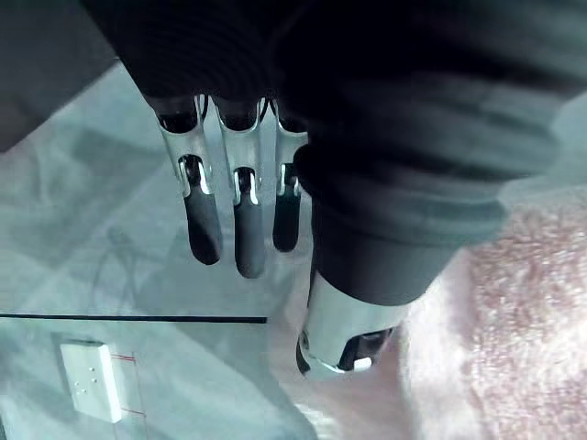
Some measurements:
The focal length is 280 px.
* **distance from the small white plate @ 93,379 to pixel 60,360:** 73 mm
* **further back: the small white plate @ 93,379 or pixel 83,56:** The small white plate @ 93,379
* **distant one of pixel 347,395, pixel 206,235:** Pixel 347,395
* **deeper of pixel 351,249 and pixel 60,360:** Pixel 60,360
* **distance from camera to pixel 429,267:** 66 mm
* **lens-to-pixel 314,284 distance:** 86 mm
